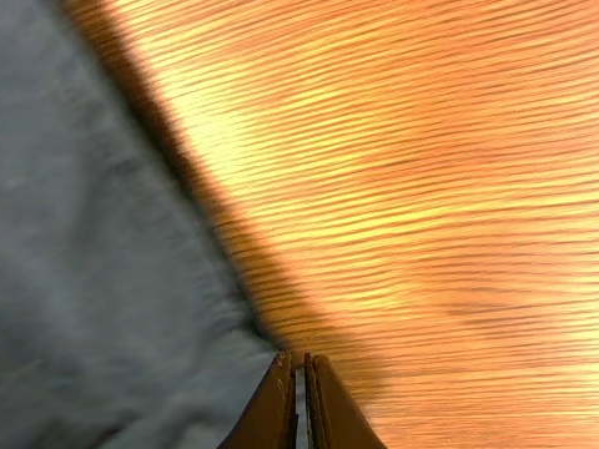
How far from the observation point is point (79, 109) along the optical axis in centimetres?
14.1

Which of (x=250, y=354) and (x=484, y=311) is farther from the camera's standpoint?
(x=250, y=354)

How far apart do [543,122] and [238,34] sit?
95 millimetres

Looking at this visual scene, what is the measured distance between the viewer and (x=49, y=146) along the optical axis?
14.6cm

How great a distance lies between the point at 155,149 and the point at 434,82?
0.310 ft

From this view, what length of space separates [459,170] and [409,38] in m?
0.04

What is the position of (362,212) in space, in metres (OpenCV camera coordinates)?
(0.021, -0.004, 0.132)

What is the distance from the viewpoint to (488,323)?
13.3cm

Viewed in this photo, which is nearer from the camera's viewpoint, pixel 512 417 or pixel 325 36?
pixel 325 36

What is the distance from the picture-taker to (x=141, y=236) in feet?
0.49

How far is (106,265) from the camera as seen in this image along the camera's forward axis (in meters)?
0.15

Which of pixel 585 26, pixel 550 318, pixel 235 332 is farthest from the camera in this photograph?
pixel 235 332

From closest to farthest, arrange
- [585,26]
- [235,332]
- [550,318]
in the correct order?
[585,26] < [550,318] < [235,332]

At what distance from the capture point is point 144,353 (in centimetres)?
16.1

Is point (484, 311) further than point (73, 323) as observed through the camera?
No

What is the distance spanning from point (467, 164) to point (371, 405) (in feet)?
0.31

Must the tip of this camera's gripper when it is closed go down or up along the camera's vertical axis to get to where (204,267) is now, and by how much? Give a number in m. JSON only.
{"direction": "up", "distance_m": 0.019}

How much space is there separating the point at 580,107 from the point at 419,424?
0.12 meters

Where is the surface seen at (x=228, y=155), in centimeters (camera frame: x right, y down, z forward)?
(-2.4, -2.3, 13.7)

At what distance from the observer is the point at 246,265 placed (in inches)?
5.77

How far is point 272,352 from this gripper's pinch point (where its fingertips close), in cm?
6.0

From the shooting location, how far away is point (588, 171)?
11.5 centimetres

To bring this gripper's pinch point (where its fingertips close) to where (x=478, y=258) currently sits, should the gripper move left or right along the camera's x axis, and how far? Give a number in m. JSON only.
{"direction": "right", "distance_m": 0.056}

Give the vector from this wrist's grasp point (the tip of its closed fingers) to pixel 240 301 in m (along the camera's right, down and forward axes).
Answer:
(-0.024, -0.006, 0.055)

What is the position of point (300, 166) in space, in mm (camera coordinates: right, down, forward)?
(0, -19, 133)

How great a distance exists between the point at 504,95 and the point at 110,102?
125 millimetres

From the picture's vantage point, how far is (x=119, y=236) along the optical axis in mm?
150
